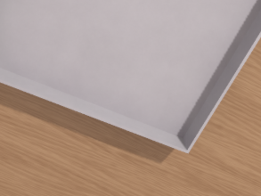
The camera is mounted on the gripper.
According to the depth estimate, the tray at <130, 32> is 39 cm from the camera.
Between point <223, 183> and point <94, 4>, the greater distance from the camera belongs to point <223, 183>.
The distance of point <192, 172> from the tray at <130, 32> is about 18 cm.
